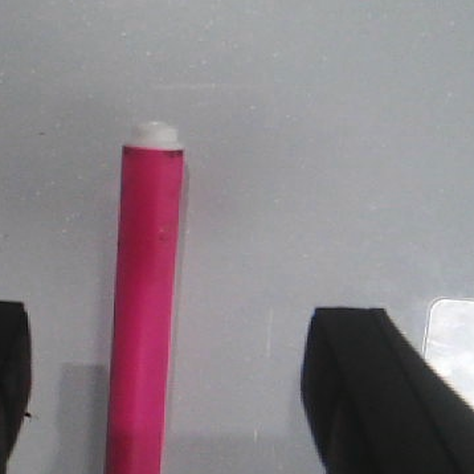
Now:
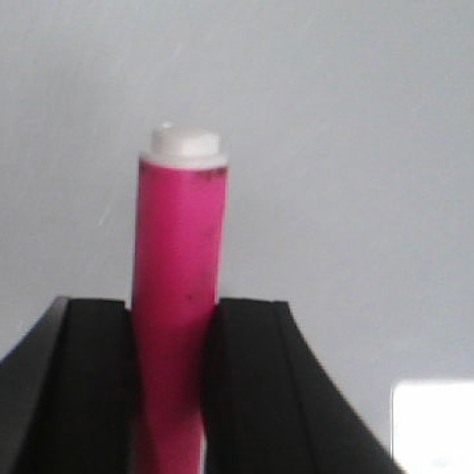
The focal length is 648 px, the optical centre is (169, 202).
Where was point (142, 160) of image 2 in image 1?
moved
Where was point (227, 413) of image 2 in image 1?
on the gripper
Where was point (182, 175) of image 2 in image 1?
moved
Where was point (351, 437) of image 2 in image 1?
on the gripper
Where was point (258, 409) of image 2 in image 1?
on the gripper
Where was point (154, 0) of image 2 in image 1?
out of view
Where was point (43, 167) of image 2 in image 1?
out of view
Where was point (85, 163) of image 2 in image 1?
out of view
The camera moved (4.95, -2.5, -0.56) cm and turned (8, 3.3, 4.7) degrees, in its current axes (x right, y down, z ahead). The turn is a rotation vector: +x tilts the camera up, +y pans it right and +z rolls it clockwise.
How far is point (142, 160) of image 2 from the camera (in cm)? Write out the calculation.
Match in image 1: it moved, so can't triangulate
Depth ≈ 10.0 cm
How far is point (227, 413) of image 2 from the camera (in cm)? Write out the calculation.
Match in image 1: it moves with the camera, so can't triangulate
Depth ≈ 8.4 cm
